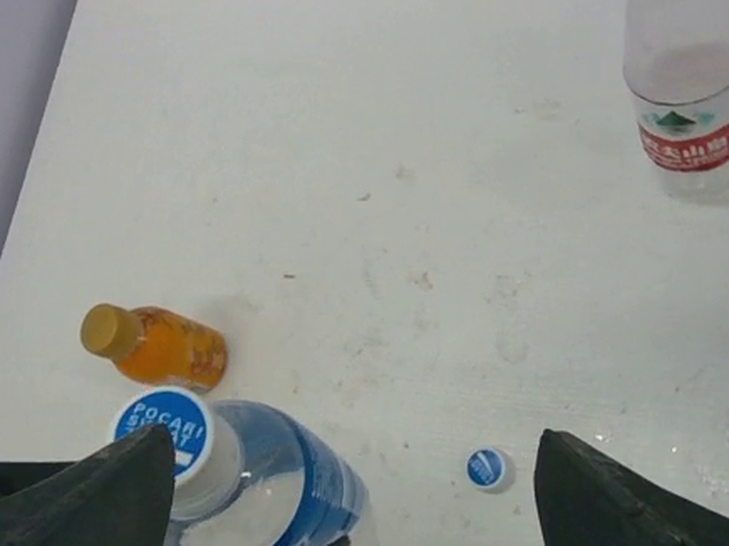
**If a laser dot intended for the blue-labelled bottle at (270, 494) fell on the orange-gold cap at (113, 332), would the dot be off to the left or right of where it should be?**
left

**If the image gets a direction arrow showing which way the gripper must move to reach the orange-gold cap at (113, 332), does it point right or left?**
left

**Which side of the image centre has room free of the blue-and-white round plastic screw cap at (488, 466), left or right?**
left

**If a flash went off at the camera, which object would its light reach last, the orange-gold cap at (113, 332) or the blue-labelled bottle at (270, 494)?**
the orange-gold cap

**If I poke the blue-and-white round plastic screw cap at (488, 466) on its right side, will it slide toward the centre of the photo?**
yes

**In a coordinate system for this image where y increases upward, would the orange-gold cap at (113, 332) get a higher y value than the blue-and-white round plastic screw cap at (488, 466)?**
yes

